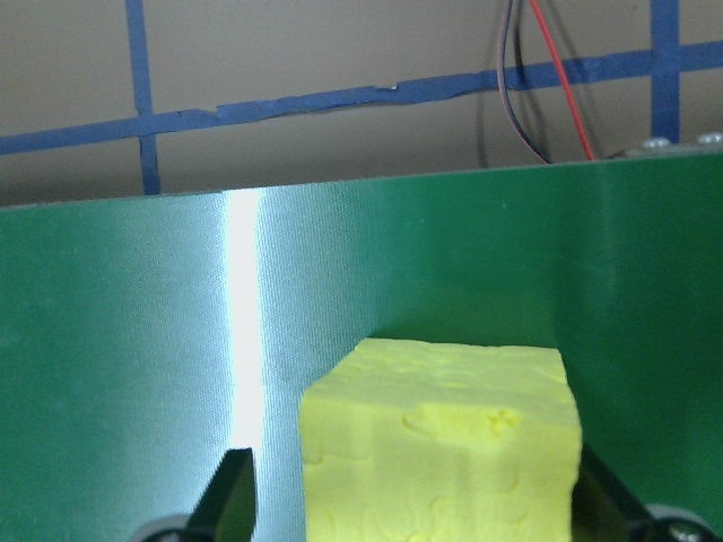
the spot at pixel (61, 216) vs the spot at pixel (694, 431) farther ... the spot at pixel (61, 216)
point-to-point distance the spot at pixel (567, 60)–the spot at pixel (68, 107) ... 24.9 cm
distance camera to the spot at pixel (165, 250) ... 19.0 cm
